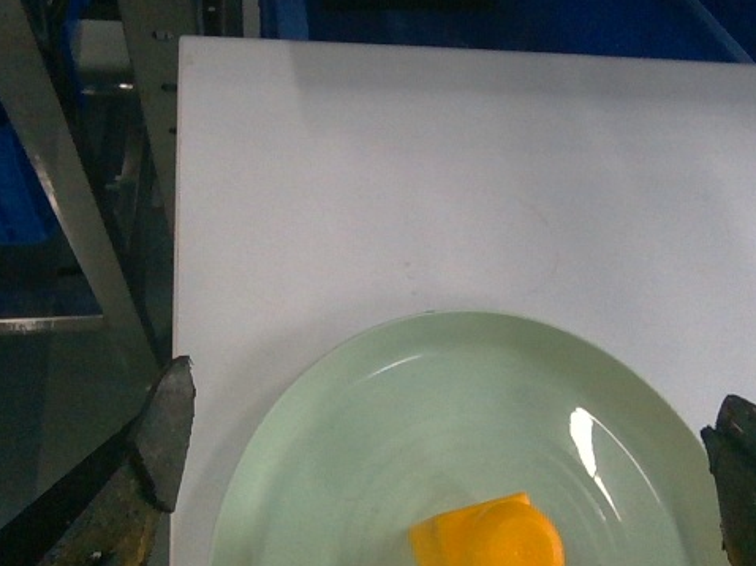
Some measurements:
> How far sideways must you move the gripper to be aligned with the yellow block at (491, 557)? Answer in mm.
The side offset from the fingertips to the yellow block at (491, 557) works out to 18 mm to the right.
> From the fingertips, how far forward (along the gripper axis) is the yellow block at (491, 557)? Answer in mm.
The along-axis distance from the fingertips to the yellow block at (491, 557) works out to 29 mm.
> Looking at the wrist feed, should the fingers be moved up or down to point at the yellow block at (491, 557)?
Going by the hand-eye camera, the hand must shift toward the yellow block at (491, 557) down.
